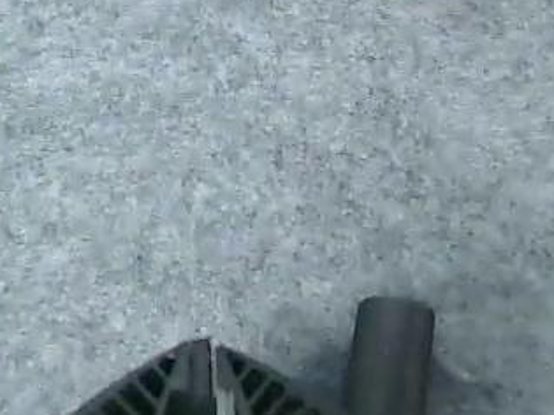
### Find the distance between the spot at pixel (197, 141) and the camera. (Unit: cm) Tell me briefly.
Measured from the camera, the spot at pixel (197, 141) is 16.4 cm away.

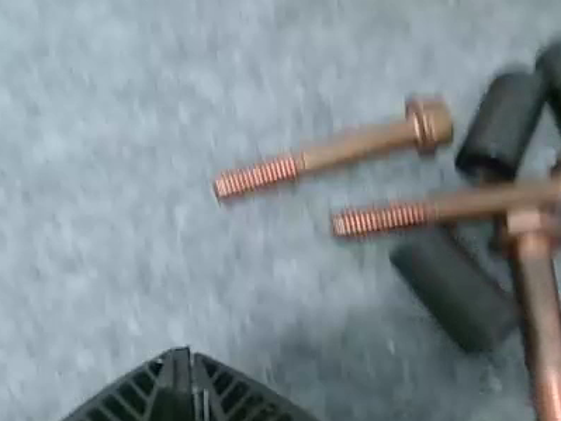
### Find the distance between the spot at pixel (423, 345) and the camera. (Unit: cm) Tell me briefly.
Measured from the camera, the spot at pixel (423, 345) is 15.1 cm away.

